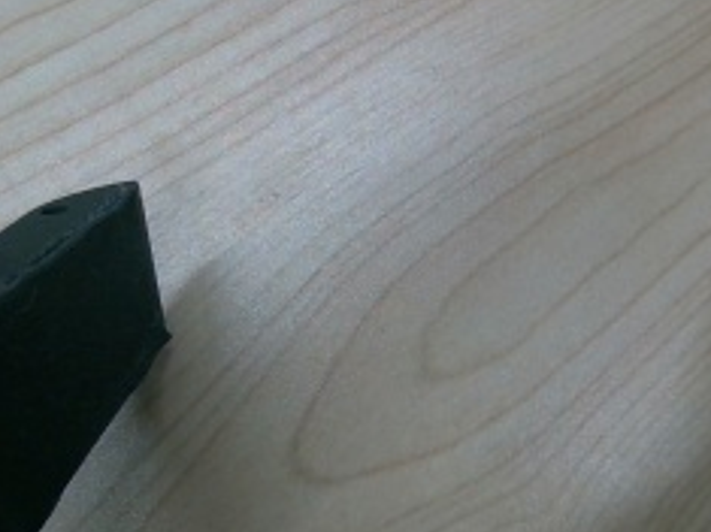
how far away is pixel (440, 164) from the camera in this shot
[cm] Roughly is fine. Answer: The depth is 11 cm.
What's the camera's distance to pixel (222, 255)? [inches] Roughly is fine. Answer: Close to 4 in.
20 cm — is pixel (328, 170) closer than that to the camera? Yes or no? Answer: Yes
